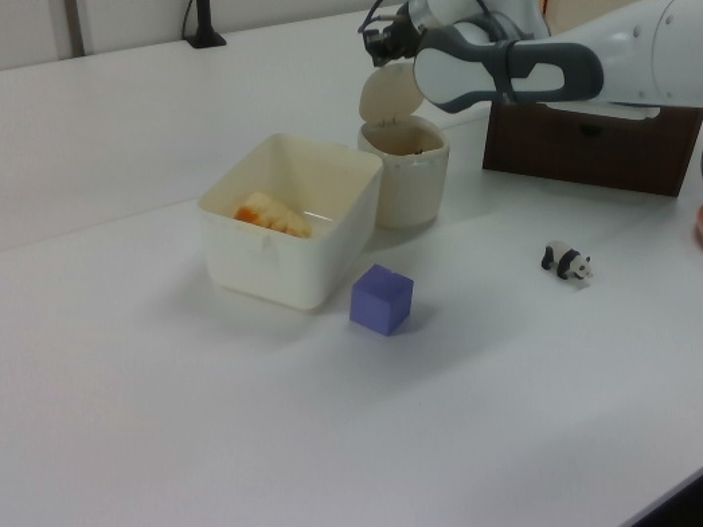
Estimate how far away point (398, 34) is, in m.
1.109
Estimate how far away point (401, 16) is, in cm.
109.7
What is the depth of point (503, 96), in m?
0.882
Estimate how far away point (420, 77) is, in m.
0.944
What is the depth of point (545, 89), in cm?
84.0
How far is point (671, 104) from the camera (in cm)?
80.0
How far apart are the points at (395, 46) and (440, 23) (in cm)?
13.8
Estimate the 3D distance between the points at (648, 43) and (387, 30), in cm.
45.5
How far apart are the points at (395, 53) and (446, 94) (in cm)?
26.7
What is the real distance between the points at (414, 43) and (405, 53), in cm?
8.0
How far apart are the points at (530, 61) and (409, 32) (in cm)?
29.5
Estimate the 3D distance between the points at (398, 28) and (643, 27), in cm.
41.4
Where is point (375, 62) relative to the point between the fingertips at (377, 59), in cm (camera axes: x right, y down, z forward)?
-0.1, 0.6, -1.0
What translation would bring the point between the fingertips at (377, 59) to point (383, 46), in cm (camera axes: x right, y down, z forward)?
1.3, -1.1, -5.1
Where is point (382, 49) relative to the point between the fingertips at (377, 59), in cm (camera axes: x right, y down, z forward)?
1.1, -0.6, -5.4
